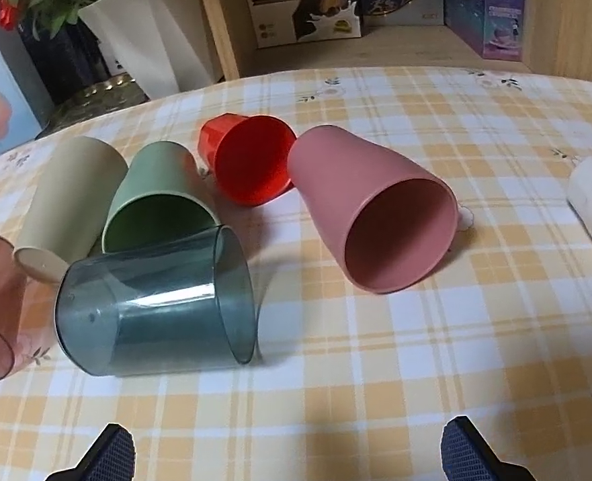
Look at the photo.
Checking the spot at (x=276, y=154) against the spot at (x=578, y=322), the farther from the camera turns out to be the spot at (x=276, y=154).
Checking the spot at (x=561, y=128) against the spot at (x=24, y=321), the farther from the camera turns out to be the spot at (x=561, y=128).
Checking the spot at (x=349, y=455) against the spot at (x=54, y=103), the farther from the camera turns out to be the spot at (x=54, y=103).
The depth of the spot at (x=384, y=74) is 45.9 cm.
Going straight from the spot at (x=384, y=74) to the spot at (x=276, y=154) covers 23.2 cm.
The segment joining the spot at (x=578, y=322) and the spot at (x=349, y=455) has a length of 15.6 cm.
